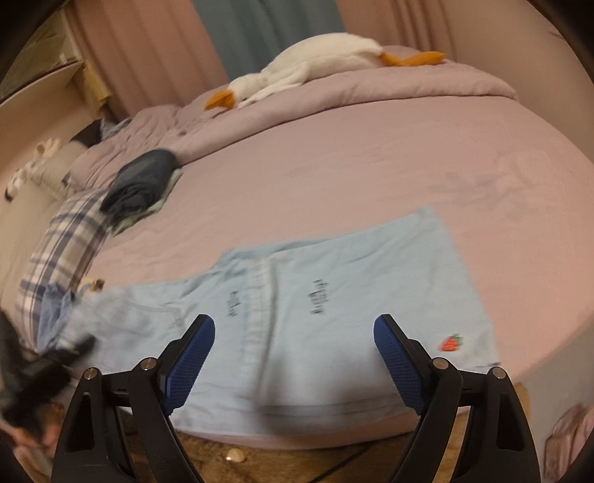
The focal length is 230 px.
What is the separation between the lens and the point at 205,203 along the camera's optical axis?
15.91 inches

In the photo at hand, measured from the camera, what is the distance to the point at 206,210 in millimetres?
386

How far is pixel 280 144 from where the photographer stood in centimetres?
46.3

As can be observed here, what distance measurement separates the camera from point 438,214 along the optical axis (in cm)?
22.0

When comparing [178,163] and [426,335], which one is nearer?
[426,335]

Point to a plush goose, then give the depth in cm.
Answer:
(304, 71), 55.9 cm

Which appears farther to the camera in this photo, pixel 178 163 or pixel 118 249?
pixel 178 163

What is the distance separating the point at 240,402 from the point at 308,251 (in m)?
0.17

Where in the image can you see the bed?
(371, 156)

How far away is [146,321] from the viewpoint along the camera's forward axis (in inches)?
9.60

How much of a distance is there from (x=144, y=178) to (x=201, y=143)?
0.665 ft

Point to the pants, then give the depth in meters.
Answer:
[334,290], 0.208 meters

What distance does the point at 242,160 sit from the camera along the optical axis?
0.47 metres

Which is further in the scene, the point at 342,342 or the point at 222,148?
the point at 222,148

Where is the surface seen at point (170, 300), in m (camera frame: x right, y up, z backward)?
(-0.161, -0.060, -0.263)

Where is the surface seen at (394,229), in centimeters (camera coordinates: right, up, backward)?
(10.3, 2.5, -22.1)

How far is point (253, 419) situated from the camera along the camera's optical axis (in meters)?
0.15

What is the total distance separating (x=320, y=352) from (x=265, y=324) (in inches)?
2.37

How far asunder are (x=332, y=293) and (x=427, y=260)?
0.10m

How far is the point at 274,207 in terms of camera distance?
0.32 meters
